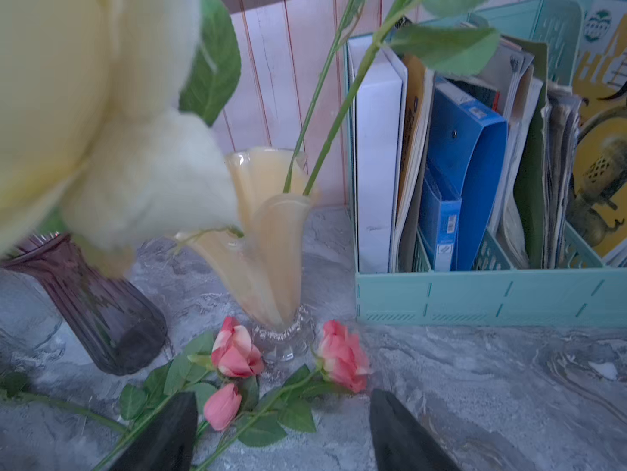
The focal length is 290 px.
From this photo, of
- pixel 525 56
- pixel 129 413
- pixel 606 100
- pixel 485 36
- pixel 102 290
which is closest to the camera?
pixel 485 36

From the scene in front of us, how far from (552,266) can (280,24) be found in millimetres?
486

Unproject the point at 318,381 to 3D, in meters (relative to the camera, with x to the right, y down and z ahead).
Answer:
(0.003, 0.163, 0.346)

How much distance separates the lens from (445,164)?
328mm

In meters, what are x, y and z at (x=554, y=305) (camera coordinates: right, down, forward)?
(0.271, 0.074, 0.356)

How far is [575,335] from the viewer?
372mm

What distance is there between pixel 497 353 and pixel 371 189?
0.237 metres

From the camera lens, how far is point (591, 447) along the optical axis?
297 millimetres

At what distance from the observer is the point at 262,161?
1.006 ft

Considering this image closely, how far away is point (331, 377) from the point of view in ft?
1.071

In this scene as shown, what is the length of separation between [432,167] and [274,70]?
1.027 feet

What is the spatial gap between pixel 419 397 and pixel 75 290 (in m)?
0.404

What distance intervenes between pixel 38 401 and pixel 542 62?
0.708m

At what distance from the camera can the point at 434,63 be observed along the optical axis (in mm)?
154

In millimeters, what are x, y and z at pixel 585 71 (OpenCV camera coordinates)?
(333, -188, 396)

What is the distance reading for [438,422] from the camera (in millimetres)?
319

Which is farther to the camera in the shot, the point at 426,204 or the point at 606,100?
the point at 606,100

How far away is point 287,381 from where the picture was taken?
361mm

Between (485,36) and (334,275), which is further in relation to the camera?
(334,275)

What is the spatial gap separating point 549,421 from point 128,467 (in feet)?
1.299

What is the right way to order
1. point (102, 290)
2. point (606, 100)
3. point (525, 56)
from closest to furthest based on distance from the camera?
1. point (525, 56)
2. point (102, 290)
3. point (606, 100)

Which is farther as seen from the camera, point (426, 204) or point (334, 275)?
point (334, 275)

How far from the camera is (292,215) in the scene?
240mm
